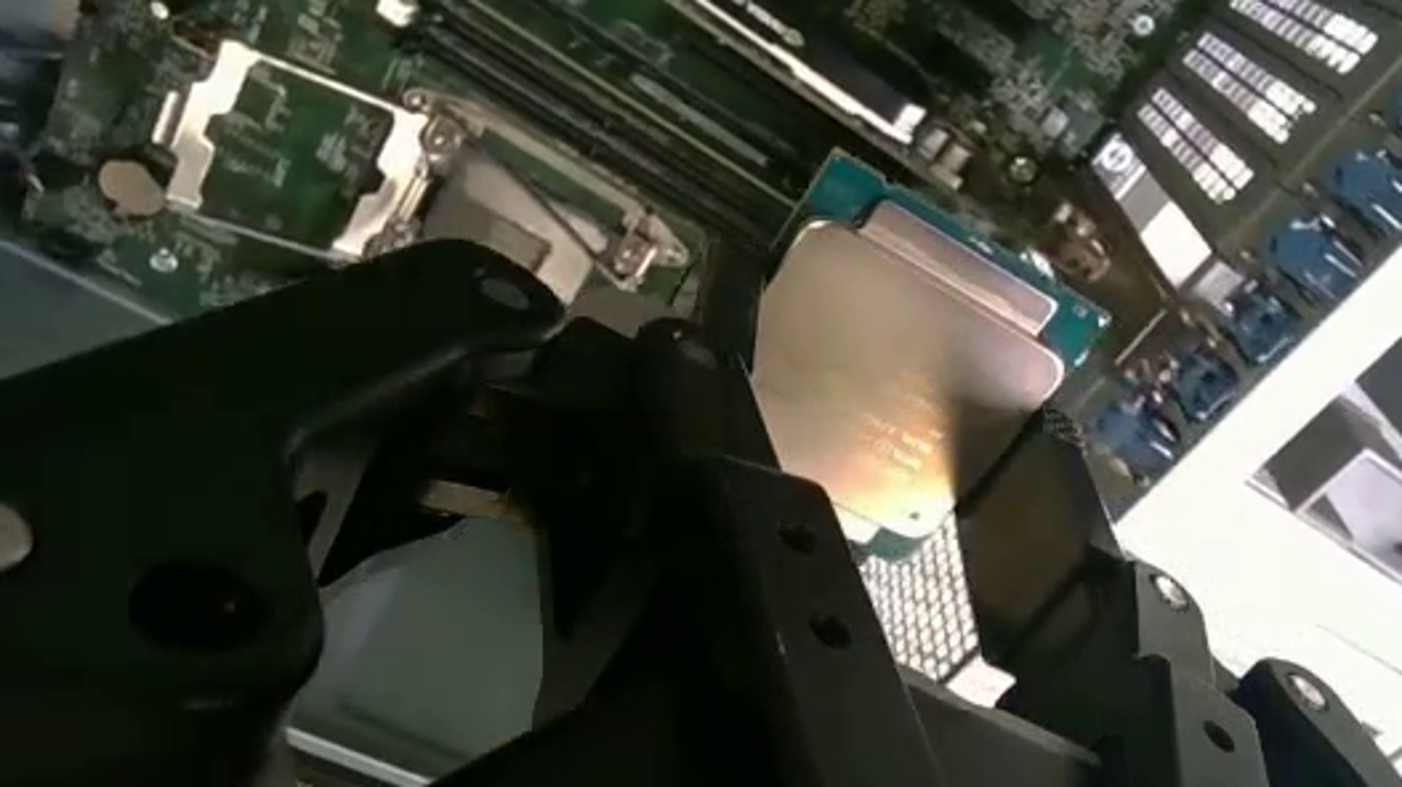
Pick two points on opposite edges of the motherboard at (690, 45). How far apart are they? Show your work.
Real size: about 34.9 cm
Edges: (70, 45), (1171, 45)
Size in pixels = 1171 - 70 = 1101 px
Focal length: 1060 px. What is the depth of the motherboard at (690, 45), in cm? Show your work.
Depth = focal length * real size / size in pixels = 1060 * 34.9 / 1101 = 33.6 cm
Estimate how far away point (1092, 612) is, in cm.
11.6
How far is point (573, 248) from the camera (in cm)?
36.6
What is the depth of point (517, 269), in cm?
10.9
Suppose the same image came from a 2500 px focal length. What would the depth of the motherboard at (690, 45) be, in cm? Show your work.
Depth = focal length * real size / size in pixels = 2500 * 34.9 / 1101 = 79.2 cm
